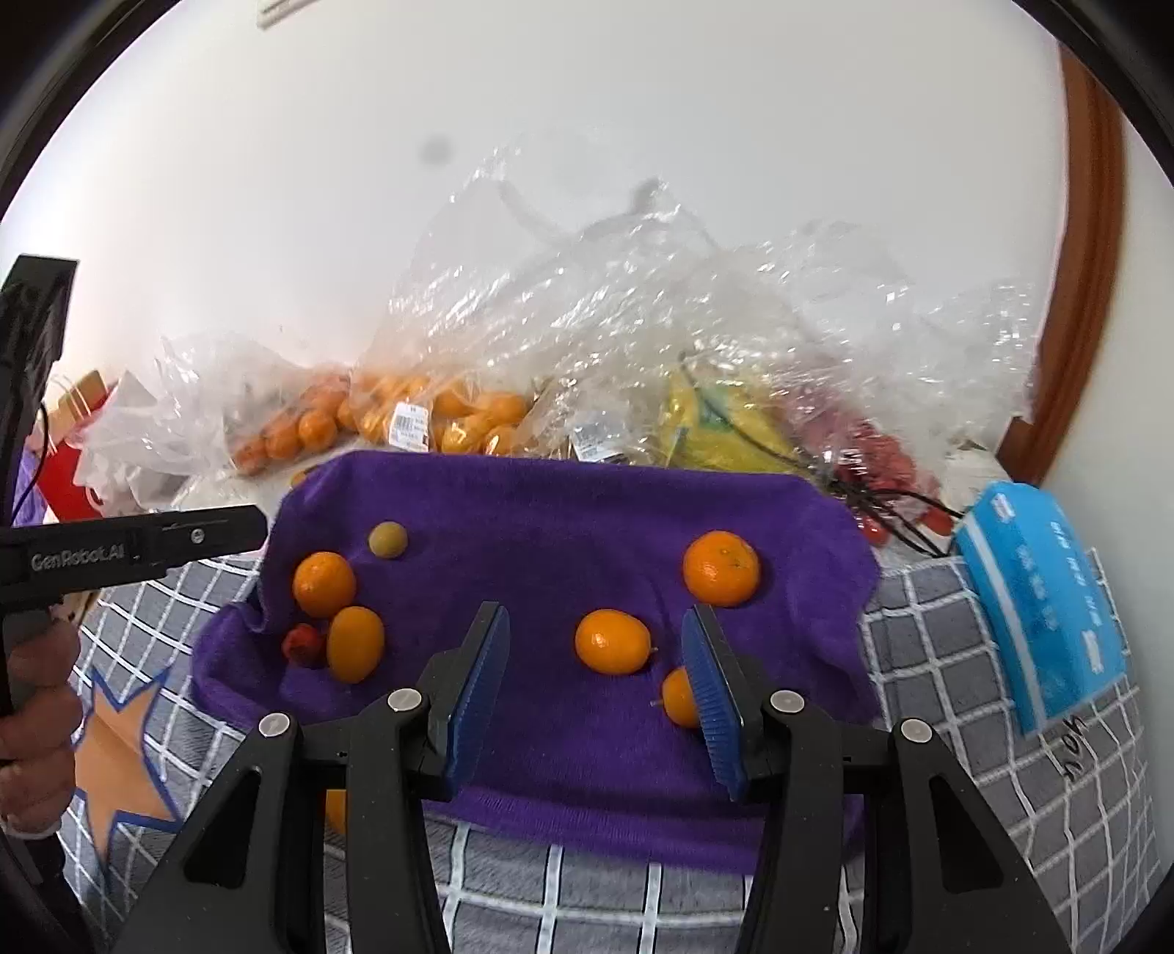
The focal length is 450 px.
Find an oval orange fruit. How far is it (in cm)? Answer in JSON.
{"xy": [613, 643], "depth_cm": 20.2}
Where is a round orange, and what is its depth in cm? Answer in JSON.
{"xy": [719, 568], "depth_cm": 22.8}
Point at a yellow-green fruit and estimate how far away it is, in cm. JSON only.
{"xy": [389, 538], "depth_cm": 26.5}
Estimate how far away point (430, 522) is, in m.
0.29
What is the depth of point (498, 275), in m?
0.31
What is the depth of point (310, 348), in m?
0.42
